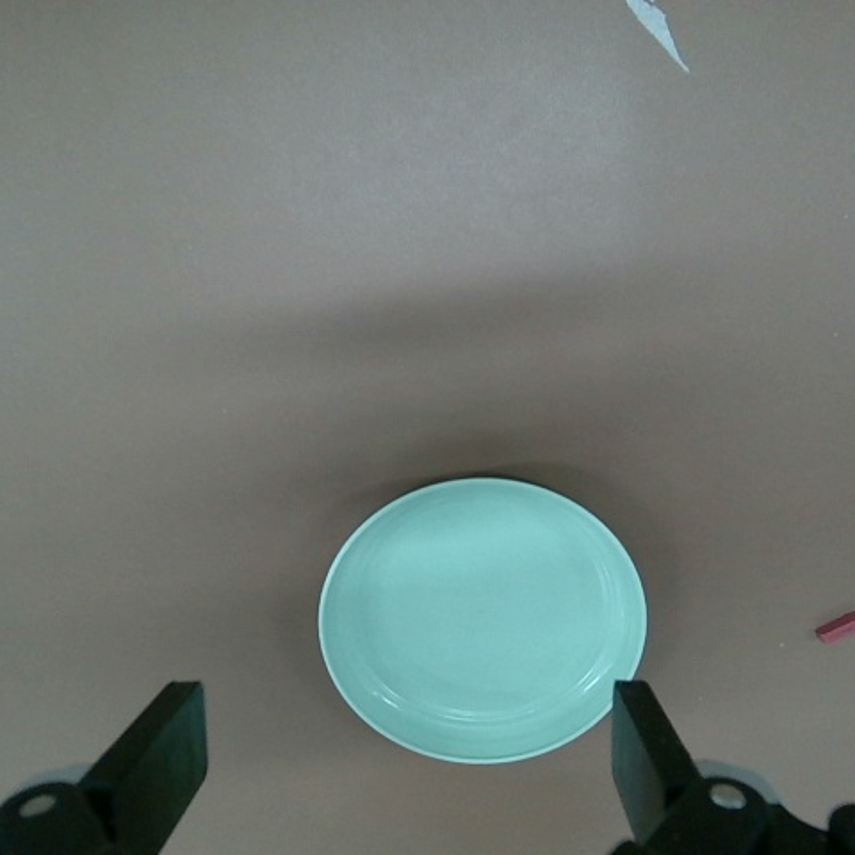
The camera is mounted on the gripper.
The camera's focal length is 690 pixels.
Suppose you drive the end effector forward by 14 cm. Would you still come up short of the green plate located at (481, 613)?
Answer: Yes.
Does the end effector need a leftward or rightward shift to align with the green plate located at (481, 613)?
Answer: The green plate located at (481, 613) is positioned to the gripper's right.
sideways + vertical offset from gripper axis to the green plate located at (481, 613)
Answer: The alignment correction needed for the green plate located at (481, 613) in the gripper's frame is 2.7 cm right and 7.4 cm down.
